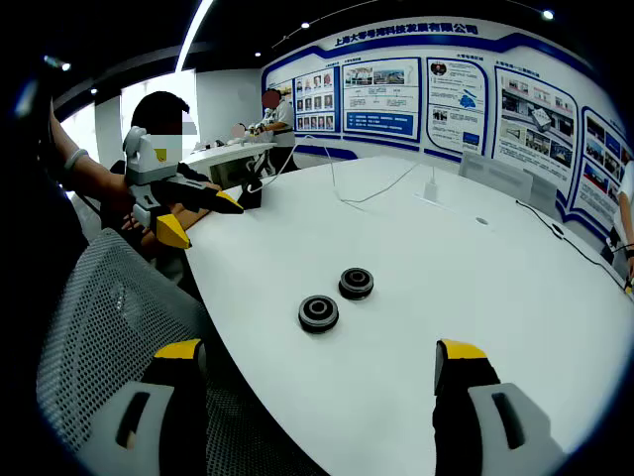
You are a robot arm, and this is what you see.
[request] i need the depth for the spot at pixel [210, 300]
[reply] 0.245 m
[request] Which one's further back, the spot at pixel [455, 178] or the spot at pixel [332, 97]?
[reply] the spot at pixel [332, 97]
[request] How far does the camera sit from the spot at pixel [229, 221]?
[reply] 0.444 m
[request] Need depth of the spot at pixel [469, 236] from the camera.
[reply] 0.376 m
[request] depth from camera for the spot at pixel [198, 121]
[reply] 3.287 m
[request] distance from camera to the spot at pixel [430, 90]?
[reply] 1.535 m
